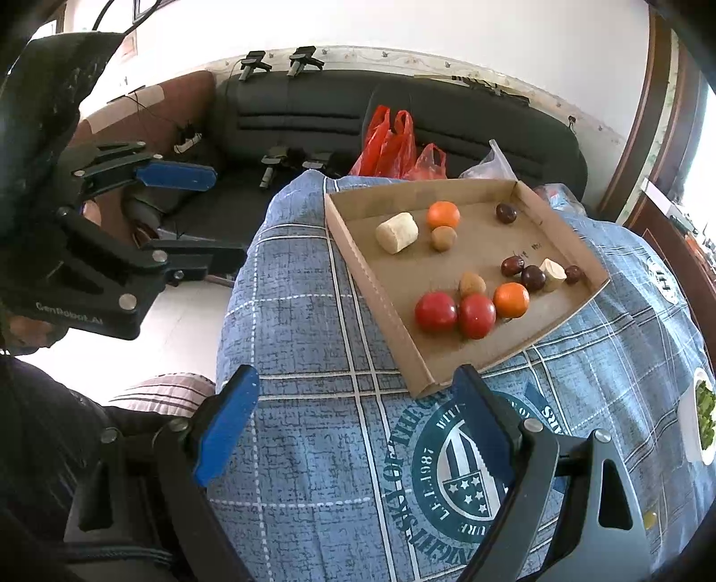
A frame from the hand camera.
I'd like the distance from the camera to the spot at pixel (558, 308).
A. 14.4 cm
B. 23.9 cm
B.
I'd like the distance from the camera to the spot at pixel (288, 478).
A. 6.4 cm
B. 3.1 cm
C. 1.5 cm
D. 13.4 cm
D.
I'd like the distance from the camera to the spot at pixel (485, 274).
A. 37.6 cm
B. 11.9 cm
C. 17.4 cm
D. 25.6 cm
D.
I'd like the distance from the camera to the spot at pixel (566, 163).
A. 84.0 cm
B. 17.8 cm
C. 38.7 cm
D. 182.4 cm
A.
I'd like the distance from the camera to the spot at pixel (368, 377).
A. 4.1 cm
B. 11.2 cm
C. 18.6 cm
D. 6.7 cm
C.
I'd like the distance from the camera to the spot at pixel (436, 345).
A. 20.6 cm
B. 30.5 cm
A.
